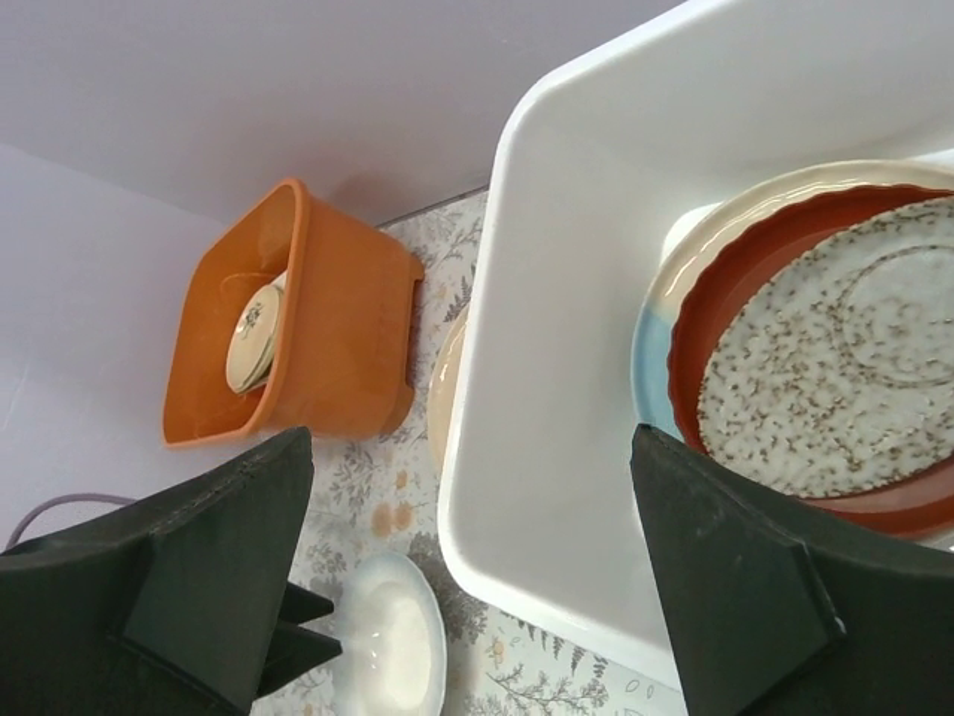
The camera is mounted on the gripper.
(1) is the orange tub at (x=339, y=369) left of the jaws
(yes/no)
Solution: Yes.
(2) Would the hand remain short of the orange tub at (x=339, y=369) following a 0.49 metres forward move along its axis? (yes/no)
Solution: No.
